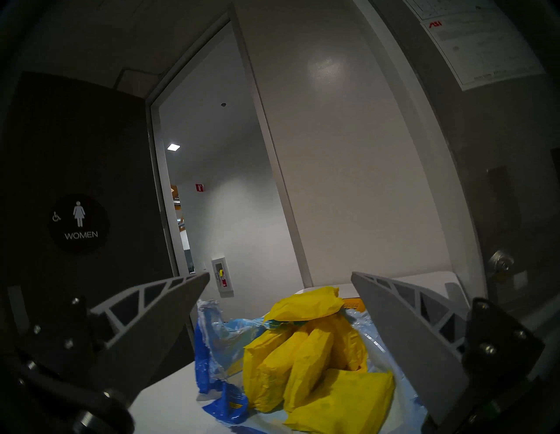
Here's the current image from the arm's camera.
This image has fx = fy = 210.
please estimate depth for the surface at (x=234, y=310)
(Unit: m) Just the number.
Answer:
3.263
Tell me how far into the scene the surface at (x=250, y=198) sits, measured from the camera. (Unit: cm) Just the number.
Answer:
293.5
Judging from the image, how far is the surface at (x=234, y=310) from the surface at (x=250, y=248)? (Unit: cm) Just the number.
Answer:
110.4
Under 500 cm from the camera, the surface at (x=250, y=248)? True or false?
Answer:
true
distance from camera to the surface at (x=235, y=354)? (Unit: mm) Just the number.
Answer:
260
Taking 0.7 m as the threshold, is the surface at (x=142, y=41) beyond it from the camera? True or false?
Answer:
true
